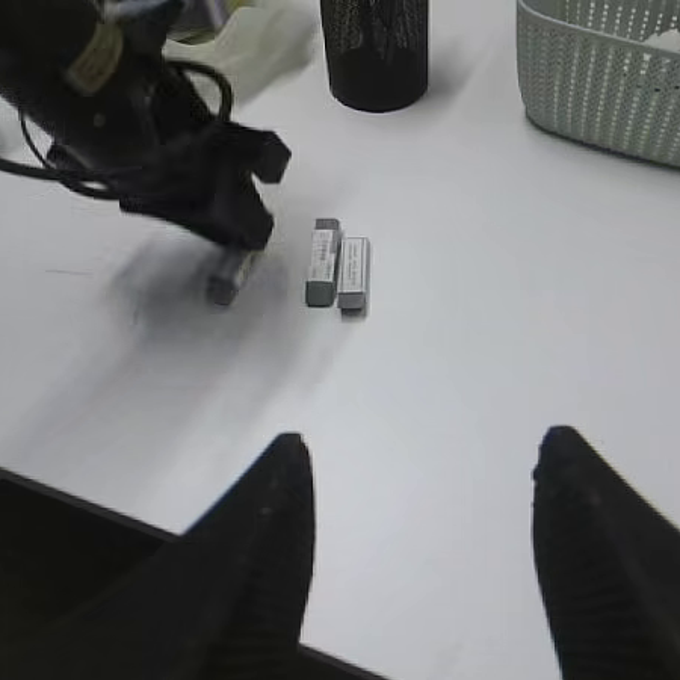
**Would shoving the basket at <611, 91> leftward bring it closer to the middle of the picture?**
yes

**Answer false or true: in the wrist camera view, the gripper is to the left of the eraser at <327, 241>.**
false

